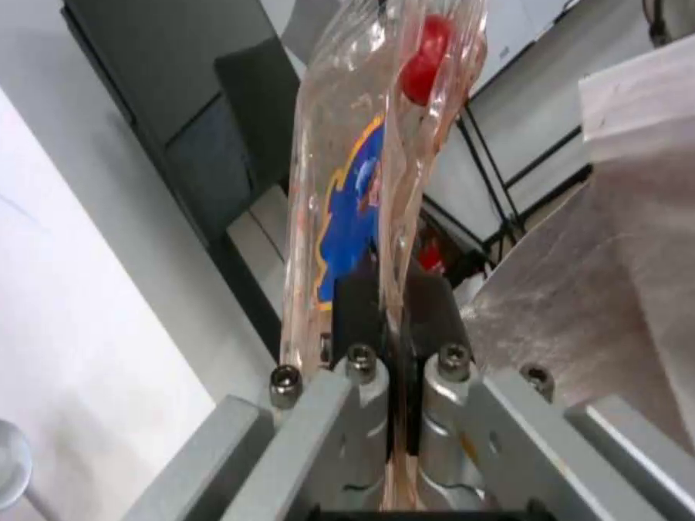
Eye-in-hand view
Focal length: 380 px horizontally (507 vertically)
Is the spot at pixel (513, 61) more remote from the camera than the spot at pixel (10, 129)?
Yep.
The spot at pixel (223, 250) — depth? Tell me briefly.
30.4 inches or so.
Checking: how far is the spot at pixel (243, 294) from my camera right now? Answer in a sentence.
I'd say 31.2 inches.
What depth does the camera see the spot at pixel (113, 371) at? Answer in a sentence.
It's 30.1 inches away.
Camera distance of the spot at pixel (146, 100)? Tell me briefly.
27.9 inches from the camera.
